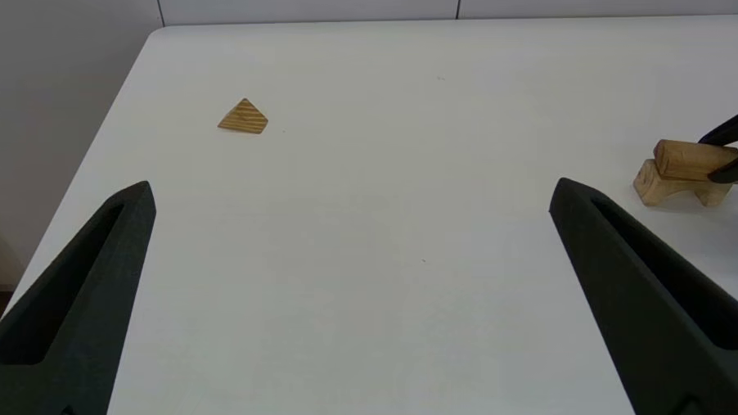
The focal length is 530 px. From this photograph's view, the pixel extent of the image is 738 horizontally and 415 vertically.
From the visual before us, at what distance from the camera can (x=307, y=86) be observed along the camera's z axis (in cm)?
60.2

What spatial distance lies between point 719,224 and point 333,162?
33.4 cm

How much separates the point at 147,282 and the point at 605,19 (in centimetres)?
68.2

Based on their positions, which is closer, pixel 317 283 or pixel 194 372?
pixel 194 372

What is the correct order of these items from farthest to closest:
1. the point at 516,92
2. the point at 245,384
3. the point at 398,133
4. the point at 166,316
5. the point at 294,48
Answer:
the point at 294,48
the point at 516,92
the point at 398,133
the point at 166,316
the point at 245,384

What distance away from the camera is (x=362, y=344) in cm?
36.3

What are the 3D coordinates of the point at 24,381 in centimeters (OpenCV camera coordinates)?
(-4.4, 2.2, 6.3)

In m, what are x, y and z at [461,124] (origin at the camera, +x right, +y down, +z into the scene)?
(0.094, -0.086, 0.557)

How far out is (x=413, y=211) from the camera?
1.513ft

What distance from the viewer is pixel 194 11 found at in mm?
705

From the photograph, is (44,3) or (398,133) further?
(44,3)

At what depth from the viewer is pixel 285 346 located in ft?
1.18

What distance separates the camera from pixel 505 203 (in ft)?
1.55

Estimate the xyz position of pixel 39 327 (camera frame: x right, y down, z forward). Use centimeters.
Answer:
(-5.0, 1.8, 7.6)

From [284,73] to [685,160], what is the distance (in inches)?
16.28

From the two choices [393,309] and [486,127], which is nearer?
[393,309]

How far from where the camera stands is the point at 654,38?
0.71m

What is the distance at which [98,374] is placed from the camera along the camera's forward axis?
0.08 meters

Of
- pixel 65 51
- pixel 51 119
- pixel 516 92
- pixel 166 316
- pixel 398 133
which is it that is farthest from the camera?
pixel 51 119

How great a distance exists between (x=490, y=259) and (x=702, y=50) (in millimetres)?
476

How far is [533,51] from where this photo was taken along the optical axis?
0.67 m

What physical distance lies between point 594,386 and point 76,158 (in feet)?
2.78

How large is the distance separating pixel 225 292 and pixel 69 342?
32.8cm
